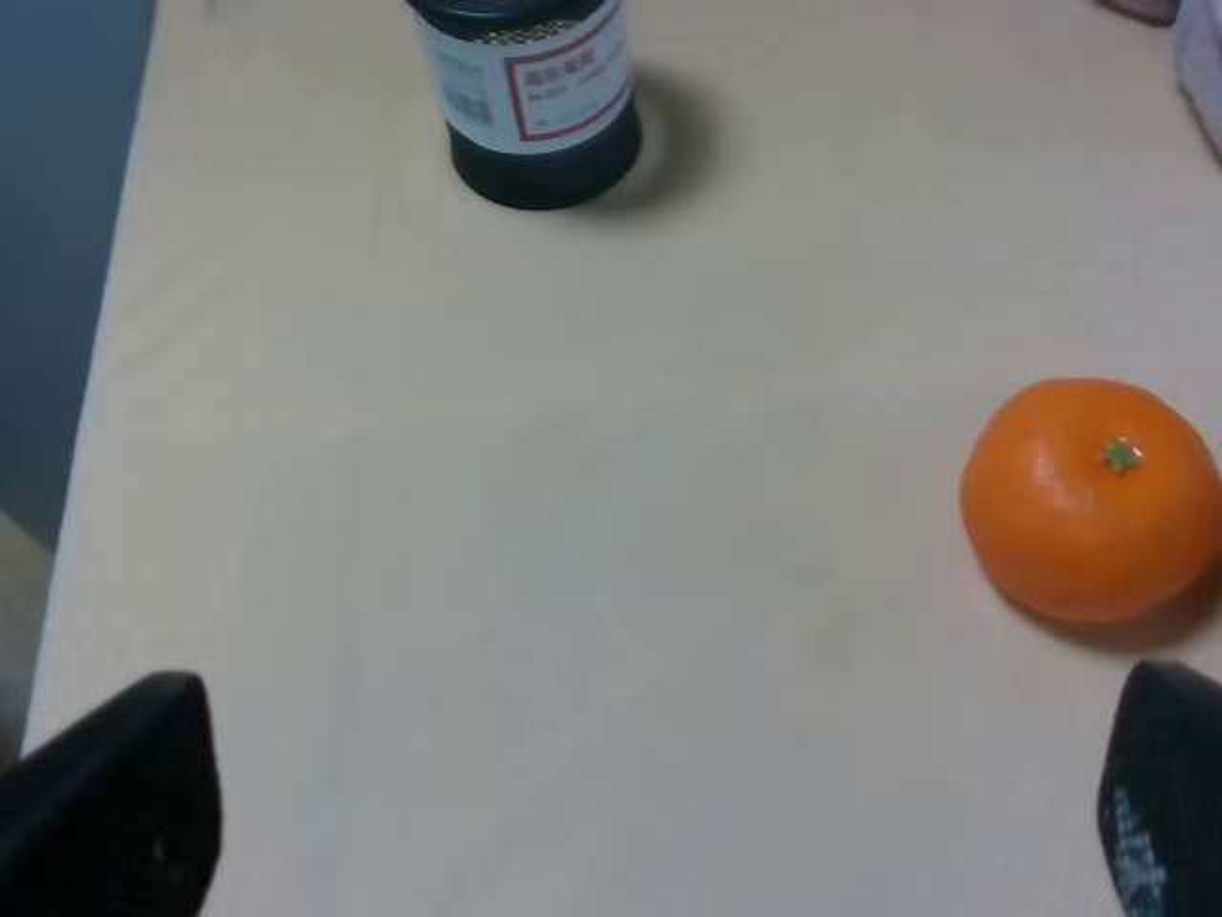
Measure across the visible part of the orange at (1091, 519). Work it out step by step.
Real span: about 7.2 cm
Opposite edges: (1091, 379), (1091, 621)
Span in pixels = 621 - 379 = 242 px
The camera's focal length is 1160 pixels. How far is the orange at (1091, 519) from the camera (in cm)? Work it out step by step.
Distance from the camera = focal length * real span / span in pixels = 1160 * 7.2 / 242 = 34.5 cm
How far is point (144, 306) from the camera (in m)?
0.484
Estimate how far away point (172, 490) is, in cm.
42.8
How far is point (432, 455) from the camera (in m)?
0.427
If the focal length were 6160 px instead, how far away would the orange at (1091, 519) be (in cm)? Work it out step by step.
Distance from the camera = focal length * real span / span in pixels = 6160 * 7.2 / 242 = 183.3 cm
